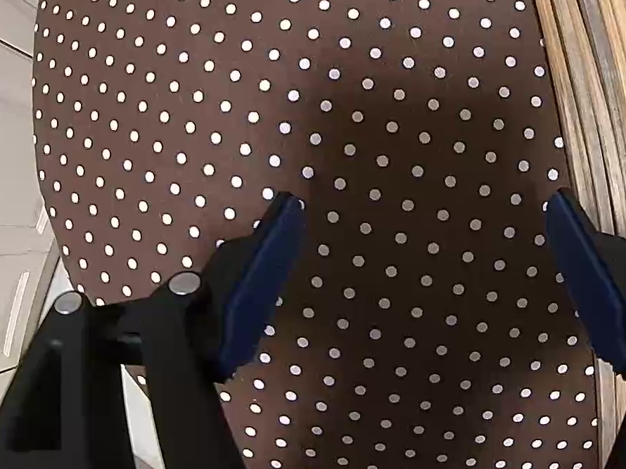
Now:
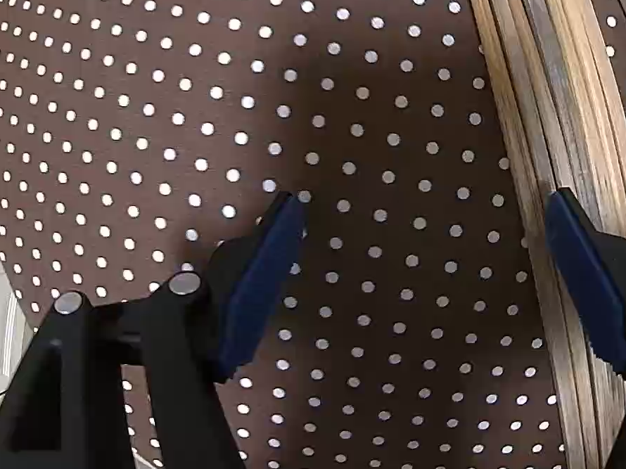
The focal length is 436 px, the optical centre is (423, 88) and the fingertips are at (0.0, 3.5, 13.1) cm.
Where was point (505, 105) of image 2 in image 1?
[563, 89]
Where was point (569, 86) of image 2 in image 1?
[617, 77]
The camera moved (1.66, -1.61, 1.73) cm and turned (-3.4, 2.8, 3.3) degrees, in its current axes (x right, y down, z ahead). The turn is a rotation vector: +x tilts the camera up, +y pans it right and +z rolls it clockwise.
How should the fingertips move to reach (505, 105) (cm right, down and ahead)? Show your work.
Same point in image 1: (563, 89)
Lens distortion: small
Corrected for the turn = (563, 89) rotated by (3.4, -2.8, -3.3) degrees = (539, 56)
Parallax in y = 56 - 105 = -49 px
Pixels from centre = 56 - 88 = -32 px
Depth = (focal length × move down - pixels from centre × move ahead) / parallax = (436 × (-1.61) - (-32) × 1.73) / (-49) = (-701.96 - (-55.36)) / (-49) = -646.6 / (-49) = 13.2 cm
Right of the camera = (x - centre x) × depth / focal length = (505 - 423) × 13.2 / 436 = 2.5 cm
Down from the camera = (y - centre y) × depth / focal length = (105 - 88) × 13.2 / 436 = 0.5 cm
Offset = (right, down, depth) - fingertips = (2.5, 0.5, 13.2) - (0.0, 3.5, 13.1) = (2.5, -3.0, 0.1) cm
Between the fingers? no
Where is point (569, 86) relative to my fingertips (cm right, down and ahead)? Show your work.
Same point in image 1: (617, 77)
Lens distortion: large, but it mostly cancels out here
Corrected for the turn = (617, 77) rotated by (3.4, -2.8, -3.3) degrees = (591, 41)
Parallax in y = 41 - 86 = -45 px
Pixels from centre = 41 - 88 = -47 px
Depth = (focal length × move down - pixels from centre × move ahead) / parallax = (436 × (-1.61) - (-47) × 1.73) / (-45) = (-701.96 - (-81.31)) / (-45) = -620.65 / (-45) = 13.8 cm
Right of the camera ≈ 4.8 cm
Down from the camera ≈ -0.1 cm
Offset = (right, down, depth) - fingertips = (4.8, -0.1, 13.8) - (0.0, 3.5, 13.1) = (4.8, -3.6, 0.7) cm
Between the fingers? no
